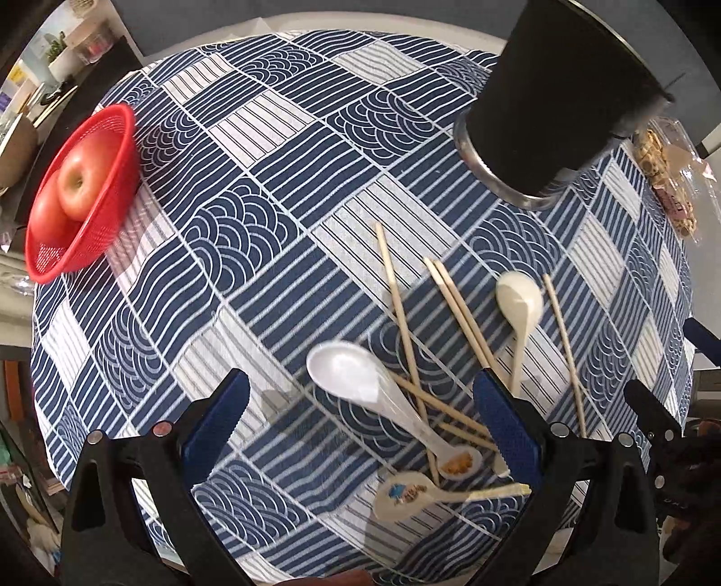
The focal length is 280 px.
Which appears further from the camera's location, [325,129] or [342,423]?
[325,129]

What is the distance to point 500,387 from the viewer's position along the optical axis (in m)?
0.090

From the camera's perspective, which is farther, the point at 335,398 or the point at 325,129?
the point at 325,129

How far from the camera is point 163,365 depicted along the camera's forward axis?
16.1 centimetres

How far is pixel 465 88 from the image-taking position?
216 mm

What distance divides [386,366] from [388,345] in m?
0.013

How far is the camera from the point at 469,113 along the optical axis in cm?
18.4

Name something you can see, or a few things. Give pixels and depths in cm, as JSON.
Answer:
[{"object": "loose wooden chopsticks", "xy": [400, 315], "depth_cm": 17.2}, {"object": "plain cream plastic spoon", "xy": [517, 302], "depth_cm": 17.0}, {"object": "glossy white ceramic spoon", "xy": [360, 378], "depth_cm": 15.1}, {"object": "blue-and-white patchwork tablecloth", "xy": [253, 252], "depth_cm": 17.8}]

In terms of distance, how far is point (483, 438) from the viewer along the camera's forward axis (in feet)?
0.527

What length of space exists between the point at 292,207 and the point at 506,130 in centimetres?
16.0

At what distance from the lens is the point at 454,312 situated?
0.174 metres

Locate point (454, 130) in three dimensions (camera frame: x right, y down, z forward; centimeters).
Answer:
(8.4, -14.2, 20.2)

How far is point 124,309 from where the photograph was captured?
0.166 meters

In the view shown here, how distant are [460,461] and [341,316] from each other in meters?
0.127

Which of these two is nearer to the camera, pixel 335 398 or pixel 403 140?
pixel 335 398

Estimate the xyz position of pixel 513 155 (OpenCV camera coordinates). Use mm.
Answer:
(109, -98, 157)

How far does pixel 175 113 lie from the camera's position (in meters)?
0.199

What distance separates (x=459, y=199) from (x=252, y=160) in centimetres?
16.3
